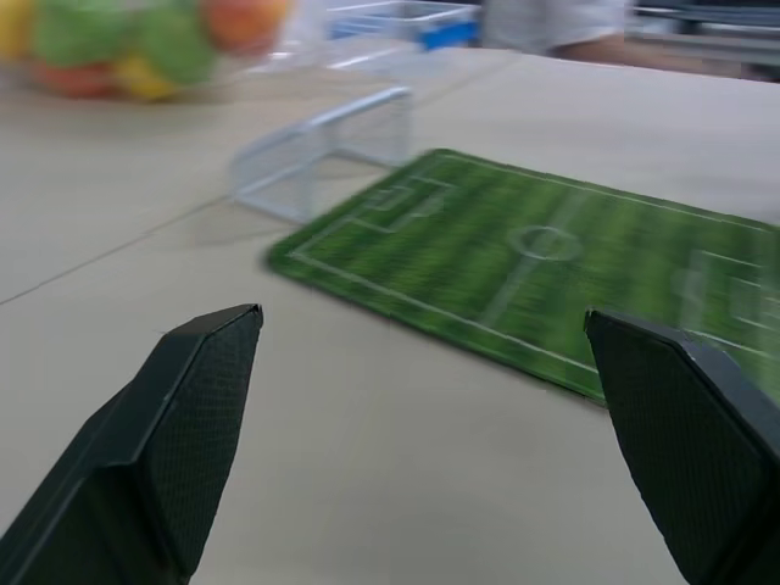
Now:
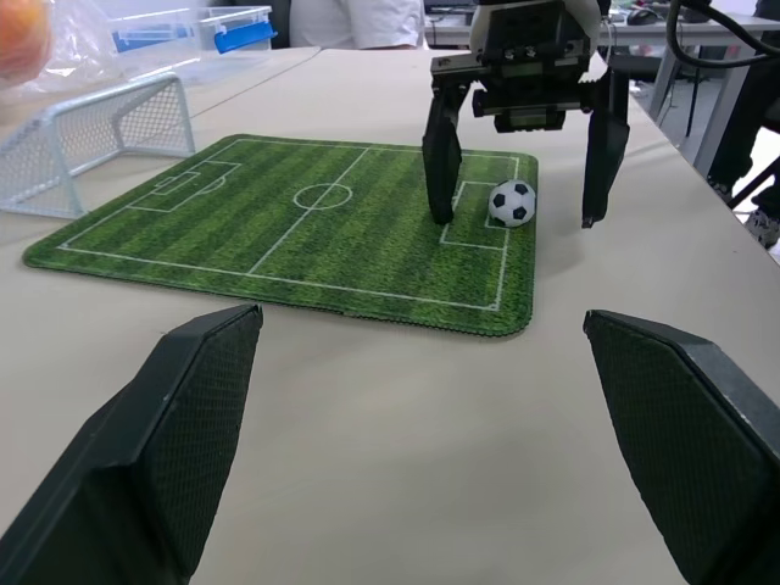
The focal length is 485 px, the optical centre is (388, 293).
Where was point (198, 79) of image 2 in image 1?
[392, 74]
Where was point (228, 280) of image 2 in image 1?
[463, 330]
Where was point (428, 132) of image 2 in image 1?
moved
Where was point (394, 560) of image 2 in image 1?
out of view
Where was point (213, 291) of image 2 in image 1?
[449, 339]
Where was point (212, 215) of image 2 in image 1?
[434, 244]
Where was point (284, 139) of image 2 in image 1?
[492, 162]
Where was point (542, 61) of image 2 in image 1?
out of view
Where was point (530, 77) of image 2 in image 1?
out of view
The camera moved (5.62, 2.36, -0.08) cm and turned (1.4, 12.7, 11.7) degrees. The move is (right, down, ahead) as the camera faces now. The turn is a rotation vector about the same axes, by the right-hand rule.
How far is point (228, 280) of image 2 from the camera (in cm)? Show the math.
Match in image 1: (463, 330)
Lens distortion: small
Corrected for the turn = (463, 330) rotated by (-1.4, -12.7, -11.7) degrees = (363, 336)
Parallax in x = 363 - 228 = 135 px
Pixels from centre = 363 - 388 = -25 px
Depth = (focal length * move right - pixels from centre * move ahead) / parallax = (485 * 5.62 - (-25) * (-0.08)) / 135 = (2725.7 - 2) / 135 = 2723.7 / 135 = 20.2 cm
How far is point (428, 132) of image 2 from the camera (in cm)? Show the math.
Match in image 1: it moved, so can't triangulate
Depth: about 23.7 cm
